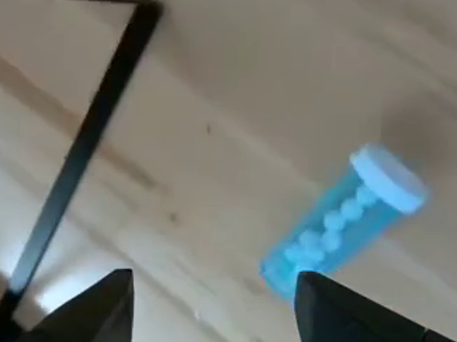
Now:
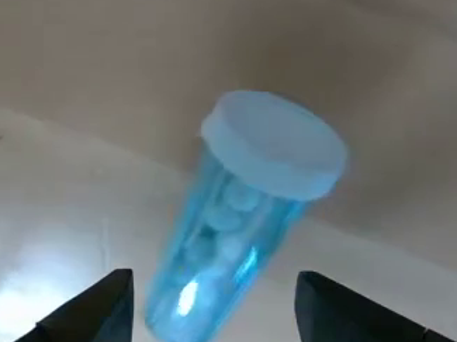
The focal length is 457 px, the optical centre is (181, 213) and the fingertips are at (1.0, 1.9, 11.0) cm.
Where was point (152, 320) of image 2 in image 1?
[266, 273]
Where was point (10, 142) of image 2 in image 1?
[216, 137]
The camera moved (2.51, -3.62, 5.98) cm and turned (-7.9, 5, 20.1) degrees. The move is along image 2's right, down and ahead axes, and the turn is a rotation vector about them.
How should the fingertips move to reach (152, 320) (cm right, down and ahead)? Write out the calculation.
In image 1: (266, 273)
Lens distortion: small
Corrected for the turn = (266, 273) rotated by (7.9, -5, -20.1) degrees = (230, 185)
Parallax in y = 185 - 320 = -135 px
Pixels from centre = 185 - 213 = -28 px
Depth = (focal length * move down - pixels from centre * move ahead) / parallax = (457 * (-3.62) - (-28) * 5.98) / (-135) = (-1654.34 - (-167.44)) / (-135) = -1486.9 / (-135) = 11.0 cm
Right of the camera = (x - centre x) * depth / focal length = (152 - 181) * 11.0 / 457 = -0.7 cm
Down from the camera = (y - centre y) * depth / focal length = (320 - 213) * 11.0 / 457 = 2.6 cm
From the fingertips = (right, down, depth) - fingertips = (-0.7, 2.6, 11.0) - (1.0, 1.9, 11.0) = (-1.7, 0.7, 0.0) cm
Would the fingertips close on that exact spot? yes
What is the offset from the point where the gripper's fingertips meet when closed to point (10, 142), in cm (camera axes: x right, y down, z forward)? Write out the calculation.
In image 1: (216, 137)
Lens distortion: small
Corrected for the turn = (216, 137) rotated by (7.9, -5, -20.1) degrees = (137, 71)
Parallax in x = 137 - 10 = 127 px
Pixels from centre = 137 - 181 = -44 px
Depth = (focal length * move right - pixels from centre * move ahead) / parallax = (457 * 2.51 - (-44) * 5.98) / 127 = (1147.07 - (-263.12)) / 127 = 1410.19 / 127 = 11.1 cm
Right of the camera = (x - centre x) * depth / focal length = (10 - 181) * 11.1 / 457 = -4.2 cm
Down from the camera = (y - centre y) * depth / focal length = (142 - 213) * 11.1 / 457 = -1.7 cm
From the fingertips = (right, down, depth) - fingertips = (-4.2, -1.7, 11.1) - (1.0, 1.9, 11.0) = (-5.2, -3.6, 0.1) cm
Would the fingertips close on that exact spot? no
